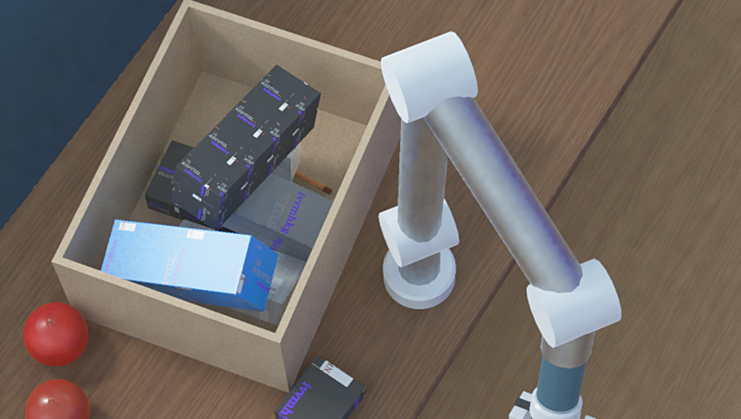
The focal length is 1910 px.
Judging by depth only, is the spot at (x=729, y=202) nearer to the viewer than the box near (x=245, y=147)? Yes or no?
no

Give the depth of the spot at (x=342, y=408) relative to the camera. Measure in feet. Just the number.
7.8

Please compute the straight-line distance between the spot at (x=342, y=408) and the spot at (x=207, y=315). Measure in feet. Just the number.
0.7

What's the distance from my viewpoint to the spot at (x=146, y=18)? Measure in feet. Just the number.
10.7

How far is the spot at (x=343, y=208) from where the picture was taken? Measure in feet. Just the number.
7.8

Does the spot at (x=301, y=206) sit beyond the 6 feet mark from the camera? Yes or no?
yes

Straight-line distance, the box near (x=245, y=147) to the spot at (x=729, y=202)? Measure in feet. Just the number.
3.8

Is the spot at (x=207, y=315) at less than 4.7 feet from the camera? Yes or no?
no

